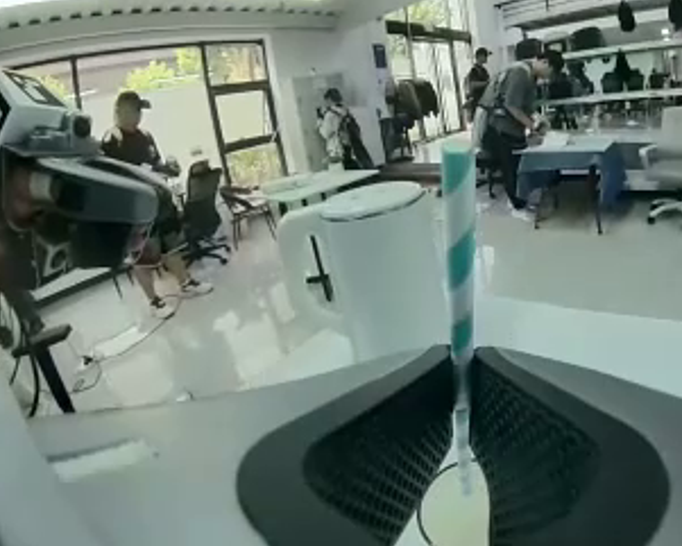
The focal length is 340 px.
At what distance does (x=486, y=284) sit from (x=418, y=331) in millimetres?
1753

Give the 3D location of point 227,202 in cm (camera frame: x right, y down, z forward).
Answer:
(-136.2, -78.0, 420.6)

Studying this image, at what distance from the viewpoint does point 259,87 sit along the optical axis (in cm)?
504.7

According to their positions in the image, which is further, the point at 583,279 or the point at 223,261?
the point at 223,261

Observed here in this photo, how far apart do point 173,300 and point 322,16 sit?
4.53 metres

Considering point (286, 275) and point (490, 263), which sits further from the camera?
point (490, 263)

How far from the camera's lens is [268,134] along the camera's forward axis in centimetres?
540.3

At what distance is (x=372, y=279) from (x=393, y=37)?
5.48m

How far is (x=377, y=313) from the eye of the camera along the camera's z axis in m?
0.43

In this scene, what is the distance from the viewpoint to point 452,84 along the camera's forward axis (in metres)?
5.03

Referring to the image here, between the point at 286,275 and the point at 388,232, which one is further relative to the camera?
the point at 286,275

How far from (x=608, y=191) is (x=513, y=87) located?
1.16 metres

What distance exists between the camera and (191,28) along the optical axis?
13.357 ft

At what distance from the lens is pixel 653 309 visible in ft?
4.06

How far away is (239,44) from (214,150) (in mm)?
1629

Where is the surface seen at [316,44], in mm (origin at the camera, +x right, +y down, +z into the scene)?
(-614, -3494, 4811)

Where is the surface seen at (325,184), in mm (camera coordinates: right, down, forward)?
(-118, -562, 2247)

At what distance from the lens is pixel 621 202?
2.28 meters

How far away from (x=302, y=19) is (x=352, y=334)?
18.521 feet

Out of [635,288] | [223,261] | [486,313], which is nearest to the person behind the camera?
[486,313]

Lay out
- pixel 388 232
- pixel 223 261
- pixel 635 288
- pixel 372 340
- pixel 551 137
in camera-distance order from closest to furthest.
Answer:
1. pixel 388 232
2. pixel 372 340
3. pixel 635 288
4. pixel 551 137
5. pixel 223 261

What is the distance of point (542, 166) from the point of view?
6.890 feet

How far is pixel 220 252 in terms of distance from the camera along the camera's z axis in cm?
424.5
